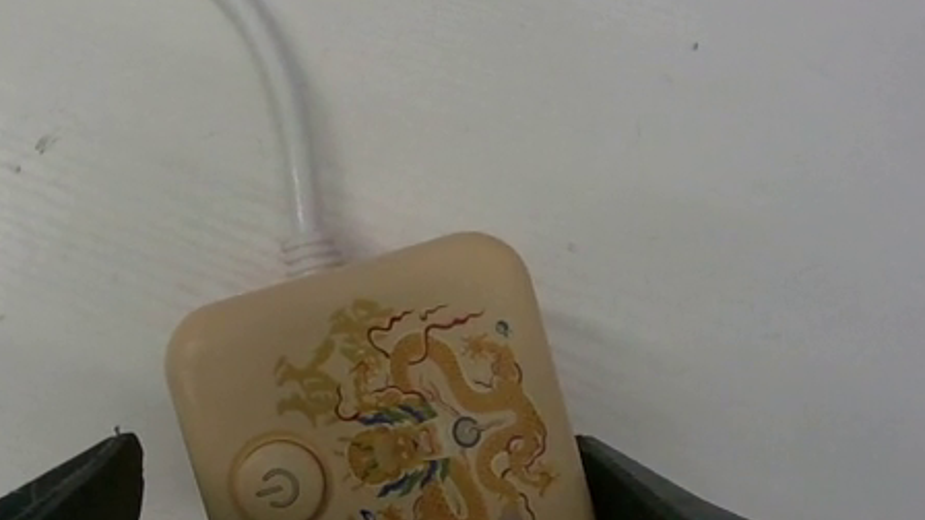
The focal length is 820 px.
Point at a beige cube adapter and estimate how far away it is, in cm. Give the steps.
Pixel: (370, 407)
Endpoints: (203, 499), (563, 398)
Apparent size = √((563 − 203)² + (499 − 398)²) = 374 px
Real size ≈ 5.5 cm
Depth = focal length × real size ÷ apparent size = 820 × 5.5 ÷ 374 = 12.1 cm
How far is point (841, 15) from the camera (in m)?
0.207
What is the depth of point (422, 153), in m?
0.206
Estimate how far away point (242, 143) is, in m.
0.205
